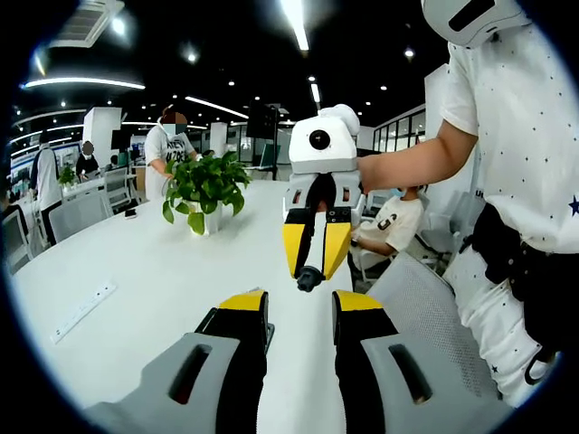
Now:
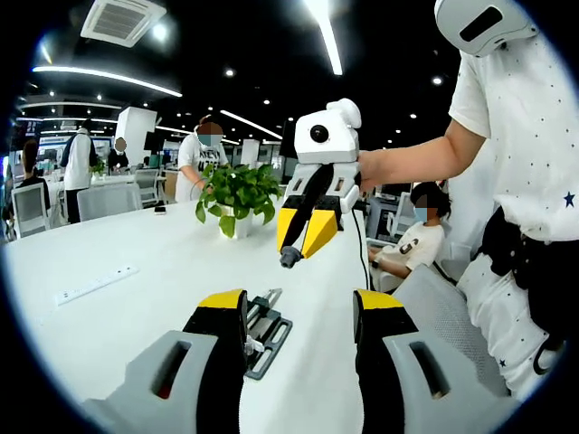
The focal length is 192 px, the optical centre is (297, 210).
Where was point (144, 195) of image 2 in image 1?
[116, 197]
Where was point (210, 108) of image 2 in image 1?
[174, 96]
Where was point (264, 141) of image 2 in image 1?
[232, 123]
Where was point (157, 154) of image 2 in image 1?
[125, 151]
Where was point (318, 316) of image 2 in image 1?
[299, 312]
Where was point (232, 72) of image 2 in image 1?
[194, 57]
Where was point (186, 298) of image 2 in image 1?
[169, 309]
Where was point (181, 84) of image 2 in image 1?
[143, 76]
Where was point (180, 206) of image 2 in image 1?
[149, 207]
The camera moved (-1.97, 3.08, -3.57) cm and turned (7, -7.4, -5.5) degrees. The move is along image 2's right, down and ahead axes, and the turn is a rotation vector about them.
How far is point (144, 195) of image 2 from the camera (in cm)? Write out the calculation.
Same point in image 1: (116, 197)
Lens distortion: too large to triangulate
Depth by eye ~ 218.8 cm
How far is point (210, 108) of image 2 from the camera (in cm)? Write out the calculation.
Same point in image 1: (174, 96)
Lens distortion: too large to triangulate
Depth by eye ~ 422.1 cm
